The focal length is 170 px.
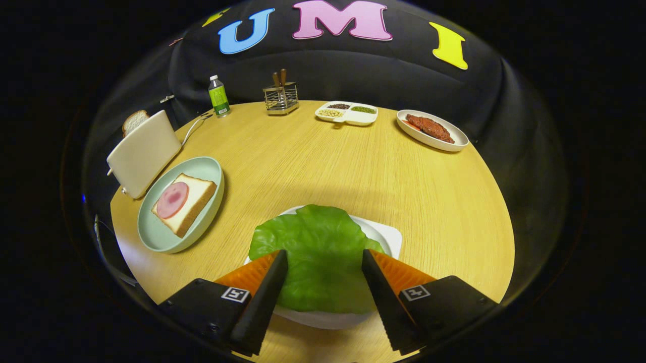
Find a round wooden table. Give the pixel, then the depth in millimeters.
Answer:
(323, 166), 256 millimeters

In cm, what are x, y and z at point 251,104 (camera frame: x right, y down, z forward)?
(-32.0, -40.4, 55.7)

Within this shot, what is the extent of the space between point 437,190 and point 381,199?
0.329 ft

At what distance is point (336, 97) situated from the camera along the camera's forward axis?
1.723ft

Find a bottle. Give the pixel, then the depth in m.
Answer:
[218,96], 0.407 m

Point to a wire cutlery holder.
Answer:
(281, 97)

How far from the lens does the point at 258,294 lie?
71 millimetres

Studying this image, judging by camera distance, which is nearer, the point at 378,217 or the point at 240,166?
the point at 378,217

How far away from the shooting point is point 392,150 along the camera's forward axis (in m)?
0.289

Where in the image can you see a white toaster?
[144,154]

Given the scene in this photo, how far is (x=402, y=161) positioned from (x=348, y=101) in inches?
16.30

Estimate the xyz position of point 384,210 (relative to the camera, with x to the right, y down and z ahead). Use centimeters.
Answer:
(6.9, 3.1, 19.3)

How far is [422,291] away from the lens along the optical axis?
6.1 centimetres

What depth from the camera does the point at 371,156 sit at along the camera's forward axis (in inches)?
10.82

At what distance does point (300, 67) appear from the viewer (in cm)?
44.3

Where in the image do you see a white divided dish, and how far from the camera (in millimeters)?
(347, 113), 382 millimeters

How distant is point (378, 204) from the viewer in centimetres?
19.9

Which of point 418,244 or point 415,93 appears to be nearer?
point 418,244

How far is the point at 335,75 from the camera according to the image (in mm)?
452

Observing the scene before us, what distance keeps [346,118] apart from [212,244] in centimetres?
39.4

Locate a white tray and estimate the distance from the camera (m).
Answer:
[388, 237], 0.151 m

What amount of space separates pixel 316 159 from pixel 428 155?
219 mm
